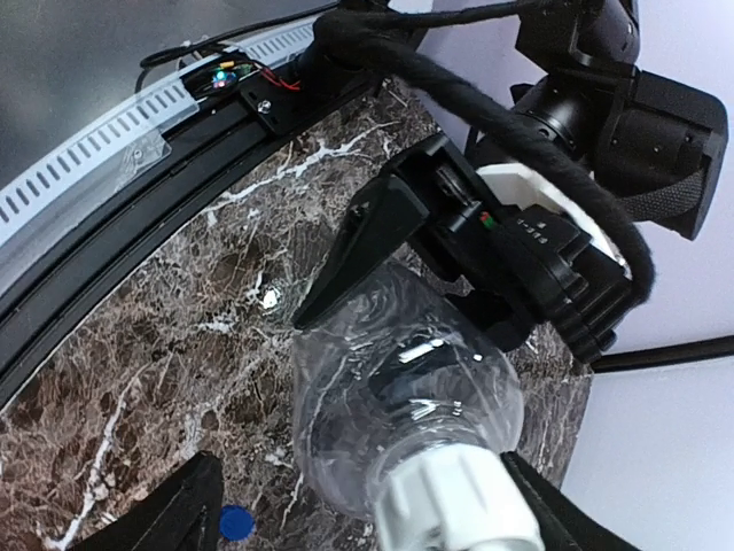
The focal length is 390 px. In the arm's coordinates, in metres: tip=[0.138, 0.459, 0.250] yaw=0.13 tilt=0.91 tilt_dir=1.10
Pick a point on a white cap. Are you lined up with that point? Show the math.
White cap: pixel (447, 494)
Going straight down, the gripper lands at: (357, 476)
Offset right in the picture ≈ -0.006 m, ignoring height (the point only appears right of the landing spot because of the viewpoint)
Offset up in the picture ≈ 0.004 m
Picture right, in the arm's axes = (cos(yaw), sin(yaw)) = (cos(0.13), sin(0.13)) = (0.992, 0.130)
Picture up, in the arm's axes = (-sin(yaw), cos(yaw)) = (-0.130, 0.992)
Move = offset right × picture right + offset up × picture up = -0.006 × (0.992, 0.130) + 0.004 × (-0.130, 0.992) = (-0.006, 0.003) m
New position = tip + move = (0.138, 0.459) + (-0.006, 0.003) = (0.132, 0.462) m
Distance to move = √((-0.006)² + 0.003²) = 0.007 m
Lined up (within 0.02 m)? 0.007 < 0.02, so yes
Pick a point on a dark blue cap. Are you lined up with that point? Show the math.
Dark blue cap: pixel (235, 521)
Going straight down, the gripper lands at: (357, 476)
Offset right in the picture ≈ 0.041 m, ignoring height (the point only appears left of the landing spot because of the viewpoint)
Offset up in the picture ≈ -0.096 m
Picture right, in the arm's axes = (cos(yaw), sin(yaw)) = (cos(0.13), sin(0.13)) = (0.992, 0.130)
Picture up, in the arm's axes = (-sin(yaw), cos(yaw)) = (-0.130, 0.992)
Move = offset right × picture right + offset up × picture up = 0.041 × (0.992, 0.130) + (-0.096) × (-0.130, 0.992) = (0.053, -0.090) m
New position = tip + move = (0.138, 0.459) + (0.053, -0.090) = (0.191, 0.369) m
Distance to move = √(0.053² + (-0.090)²) = 0.104 m
Lined up (within 0.02 m)? 0.104 ≥ 0.02, so no
